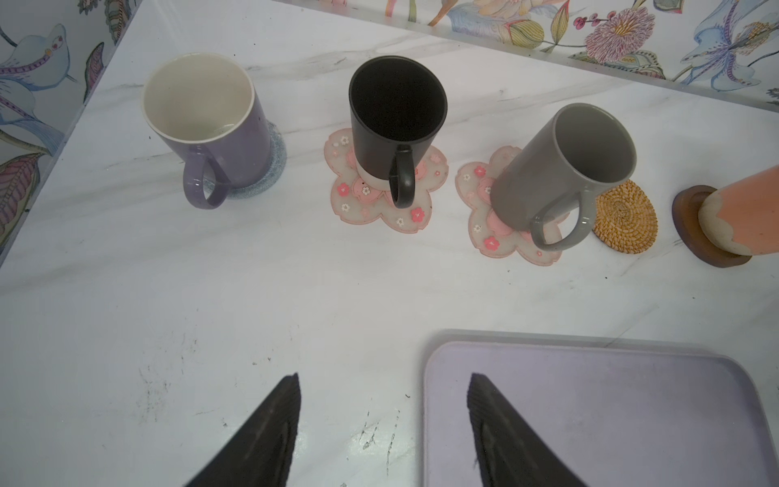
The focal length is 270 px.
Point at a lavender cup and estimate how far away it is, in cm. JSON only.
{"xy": [196, 98], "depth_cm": 26.2}
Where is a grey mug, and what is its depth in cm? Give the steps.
Location: (566, 173)
Edge pixels: (526, 145), (596, 197)
Size in the image = sqrt((596 - 526)^2 + (197 - 145)^2) = 87 px
Real size: about 7.5 cm
Distance from the camera = focal length * real size / size in the image = 270 * 7.5 / 87 = 23.3 cm
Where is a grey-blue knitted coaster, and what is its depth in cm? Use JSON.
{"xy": [252, 190], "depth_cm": 30.0}
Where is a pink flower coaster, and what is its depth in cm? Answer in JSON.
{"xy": [361, 203], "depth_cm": 31.5}
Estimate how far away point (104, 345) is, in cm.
24.2
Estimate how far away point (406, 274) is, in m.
0.298
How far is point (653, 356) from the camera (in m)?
0.305
